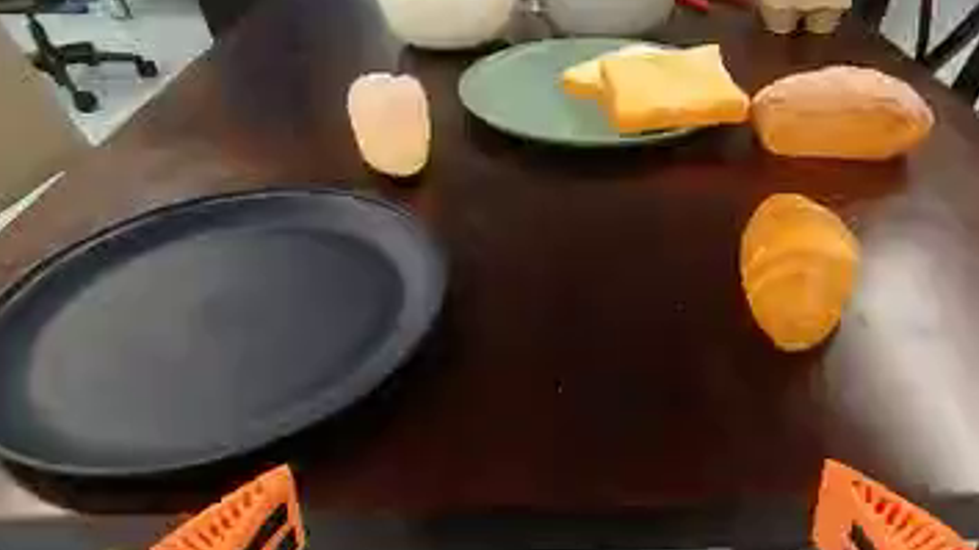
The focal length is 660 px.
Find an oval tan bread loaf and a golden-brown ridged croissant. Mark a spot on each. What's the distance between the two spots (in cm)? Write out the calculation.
Oval tan bread loaf: pixel (842, 114), depth ~ 50.4 cm
Golden-brown ridged croissant: pixel (800, 275), depth ~ 35.2 cm
Gap across the image ~ 16.5 cm
Depth gap = 50.4 - 35.2 = 15.2 cm
Distance = sqrt(gap across the image**2 + depth gap**2) = sqrt(16.5**2 + 15.2**2) = 22.4 cm
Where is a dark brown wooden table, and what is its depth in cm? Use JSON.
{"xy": [560, 393], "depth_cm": 33.1}
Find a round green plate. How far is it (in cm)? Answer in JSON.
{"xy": [526, 109], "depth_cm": 59.6}
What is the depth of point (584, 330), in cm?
37.0
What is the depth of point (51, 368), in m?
0.335
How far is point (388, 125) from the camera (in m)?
0.486
